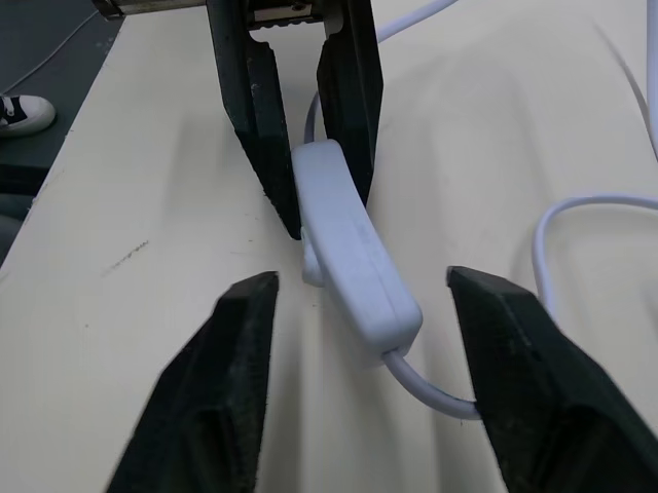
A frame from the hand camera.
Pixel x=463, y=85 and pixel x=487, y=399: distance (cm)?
17.6
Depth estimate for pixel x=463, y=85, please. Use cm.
21.0
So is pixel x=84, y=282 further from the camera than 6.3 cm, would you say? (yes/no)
Yes
